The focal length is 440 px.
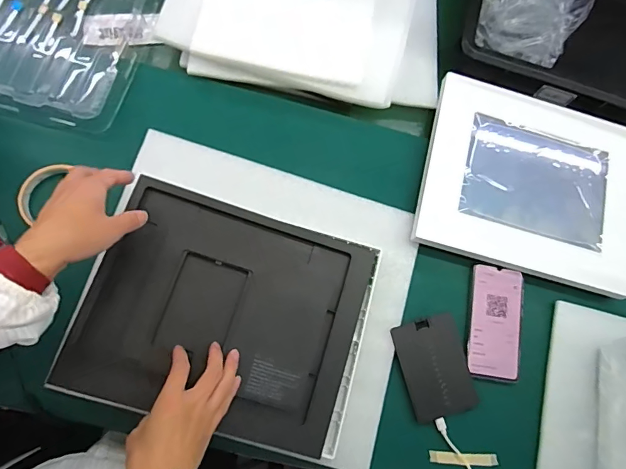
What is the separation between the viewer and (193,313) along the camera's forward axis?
0.499 m

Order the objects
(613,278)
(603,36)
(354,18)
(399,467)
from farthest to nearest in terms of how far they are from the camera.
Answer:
(603,36) > (354,18) > (613,278) > (399,467)

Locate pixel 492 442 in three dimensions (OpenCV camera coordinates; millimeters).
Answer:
(222, 258, 527)

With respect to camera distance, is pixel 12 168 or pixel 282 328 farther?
pixel 12 168

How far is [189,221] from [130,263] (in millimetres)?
80

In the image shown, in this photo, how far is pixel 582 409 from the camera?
1.747 feet

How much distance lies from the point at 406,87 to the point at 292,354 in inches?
15.85

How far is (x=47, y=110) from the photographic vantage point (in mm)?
558

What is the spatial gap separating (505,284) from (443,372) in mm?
144

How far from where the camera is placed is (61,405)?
1.589ft

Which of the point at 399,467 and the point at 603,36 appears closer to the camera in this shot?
the point at 399,467

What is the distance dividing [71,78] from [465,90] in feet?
1.750

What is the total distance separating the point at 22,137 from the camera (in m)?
0.565

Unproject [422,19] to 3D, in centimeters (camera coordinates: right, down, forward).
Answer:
(16.0, -31.1, 64.5)

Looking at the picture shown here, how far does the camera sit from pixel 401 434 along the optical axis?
1.709 feet

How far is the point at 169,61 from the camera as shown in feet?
2.028

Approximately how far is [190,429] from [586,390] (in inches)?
18.80

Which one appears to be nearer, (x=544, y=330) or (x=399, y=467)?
(x=399, y=467)

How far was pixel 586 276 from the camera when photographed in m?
0.557

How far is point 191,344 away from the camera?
0.488 metres

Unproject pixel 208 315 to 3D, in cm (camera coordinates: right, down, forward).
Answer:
(-12.0, 9.3, 50.1)

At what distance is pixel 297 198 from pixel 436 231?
0.603 ft

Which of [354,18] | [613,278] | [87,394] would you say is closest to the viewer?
[87,394]
